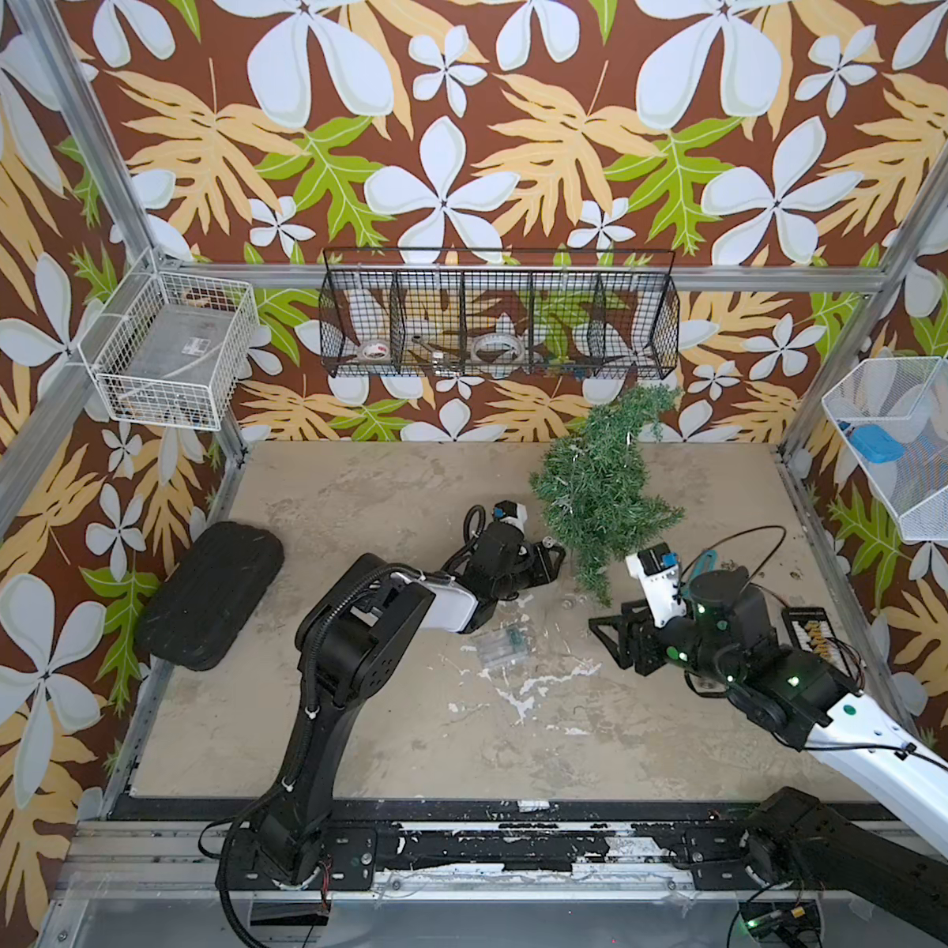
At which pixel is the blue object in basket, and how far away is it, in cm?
(878, 446), 86.7 cm
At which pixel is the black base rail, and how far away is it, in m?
(266, 848), 0.656 m
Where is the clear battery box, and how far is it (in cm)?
(512, 645), 94.3 cm
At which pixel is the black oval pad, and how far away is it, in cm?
(199, 609), 91.8 cm
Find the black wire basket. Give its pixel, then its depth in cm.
(397, 310), 98.1 cm
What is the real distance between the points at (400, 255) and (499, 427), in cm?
42.2
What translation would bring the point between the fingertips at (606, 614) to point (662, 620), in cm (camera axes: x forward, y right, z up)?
-9.2, 4.7, 1.0
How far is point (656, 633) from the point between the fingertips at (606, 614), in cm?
10.5
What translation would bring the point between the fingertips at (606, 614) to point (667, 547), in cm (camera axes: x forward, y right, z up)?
-9.0, 5.4, 9.6
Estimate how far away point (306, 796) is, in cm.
62.4
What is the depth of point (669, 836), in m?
0.781
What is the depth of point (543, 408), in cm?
119.1
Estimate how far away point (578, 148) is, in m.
0.814
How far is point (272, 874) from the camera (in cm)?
69.2
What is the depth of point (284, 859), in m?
0.644
